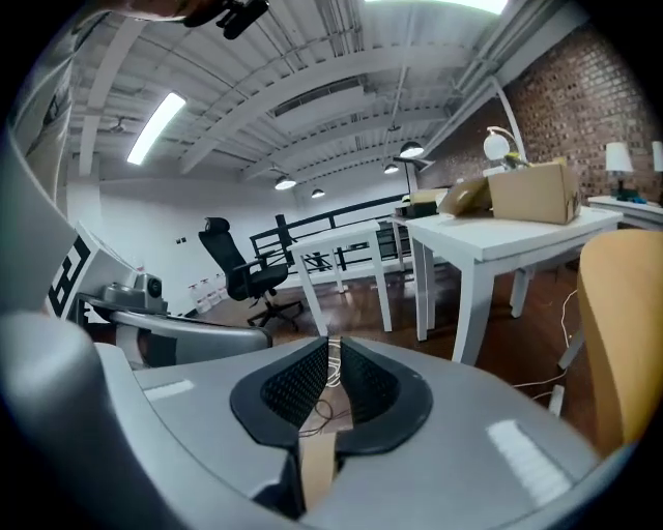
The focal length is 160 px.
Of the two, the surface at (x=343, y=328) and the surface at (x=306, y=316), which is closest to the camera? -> surface at (x=343, y=328)
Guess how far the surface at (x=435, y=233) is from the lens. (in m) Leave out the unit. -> 0.39
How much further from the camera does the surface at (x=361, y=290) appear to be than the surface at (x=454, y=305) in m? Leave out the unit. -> 0.73
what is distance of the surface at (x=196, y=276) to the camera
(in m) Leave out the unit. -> 2.45
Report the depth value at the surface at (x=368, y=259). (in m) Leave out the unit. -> 2.18
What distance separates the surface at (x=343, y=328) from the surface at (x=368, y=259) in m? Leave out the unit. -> 1.19
